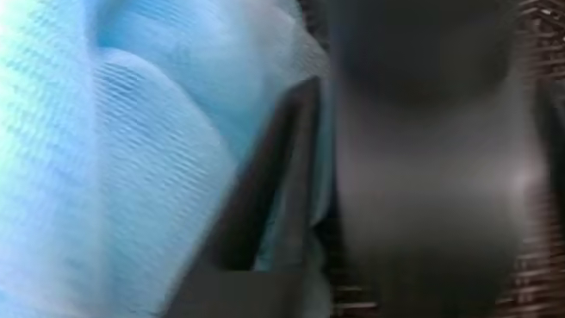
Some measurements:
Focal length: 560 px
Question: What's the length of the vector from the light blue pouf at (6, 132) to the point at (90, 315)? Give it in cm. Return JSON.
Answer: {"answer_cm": 3.8}

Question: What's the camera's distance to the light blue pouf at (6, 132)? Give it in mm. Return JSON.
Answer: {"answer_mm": 98}

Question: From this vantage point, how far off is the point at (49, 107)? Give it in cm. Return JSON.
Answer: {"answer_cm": 10.1}

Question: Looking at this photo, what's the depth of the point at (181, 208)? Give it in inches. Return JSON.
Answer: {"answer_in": 4.5}

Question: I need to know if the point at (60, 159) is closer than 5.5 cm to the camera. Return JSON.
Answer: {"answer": false}

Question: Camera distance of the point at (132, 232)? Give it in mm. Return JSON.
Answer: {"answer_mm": 111}

